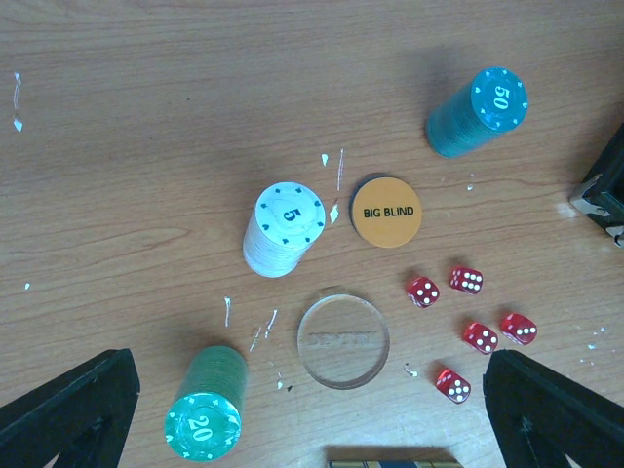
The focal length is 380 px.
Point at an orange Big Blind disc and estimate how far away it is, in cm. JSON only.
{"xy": [386, 209], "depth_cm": 26.0}
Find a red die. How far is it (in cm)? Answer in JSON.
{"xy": [449, 384], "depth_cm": 24.5}
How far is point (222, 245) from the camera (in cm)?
25.6
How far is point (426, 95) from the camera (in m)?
0.28
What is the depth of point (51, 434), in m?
0.07
